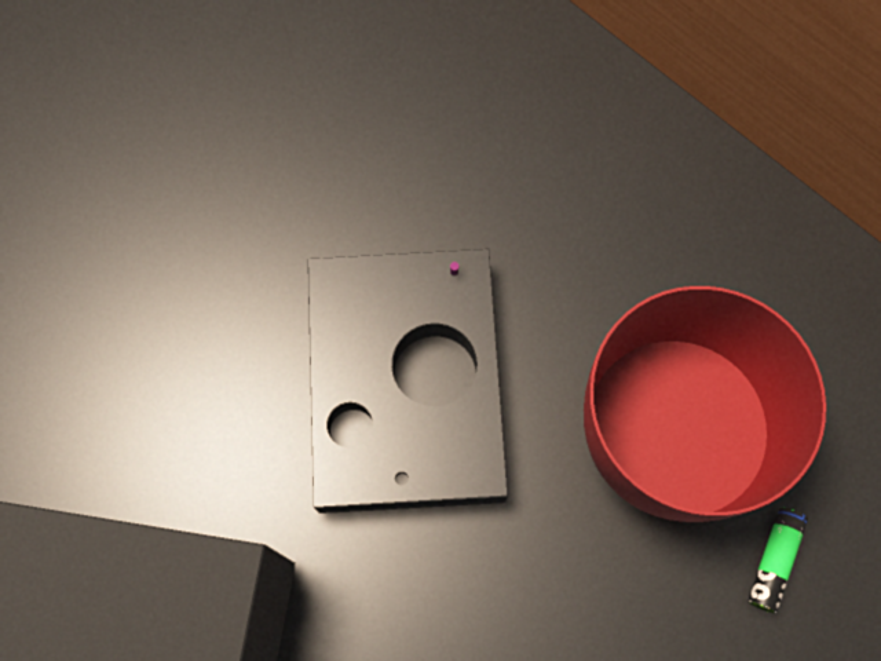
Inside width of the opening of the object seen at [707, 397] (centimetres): 10.4
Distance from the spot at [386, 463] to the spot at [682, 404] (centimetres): 15.6
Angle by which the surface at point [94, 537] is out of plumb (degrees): 90
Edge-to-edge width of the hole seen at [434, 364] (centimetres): 4.3
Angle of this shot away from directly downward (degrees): 17
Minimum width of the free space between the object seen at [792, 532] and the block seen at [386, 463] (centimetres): 12.7
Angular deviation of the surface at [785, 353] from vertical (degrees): 3
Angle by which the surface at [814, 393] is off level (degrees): 89
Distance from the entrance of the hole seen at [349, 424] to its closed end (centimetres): 2.0
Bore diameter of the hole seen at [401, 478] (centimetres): 0.7
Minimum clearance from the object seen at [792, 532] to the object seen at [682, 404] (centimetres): 1.7
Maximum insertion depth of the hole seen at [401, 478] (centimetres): 0.7
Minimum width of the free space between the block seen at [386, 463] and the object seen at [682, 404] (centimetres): 4.0
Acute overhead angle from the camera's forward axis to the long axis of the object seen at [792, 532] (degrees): 24
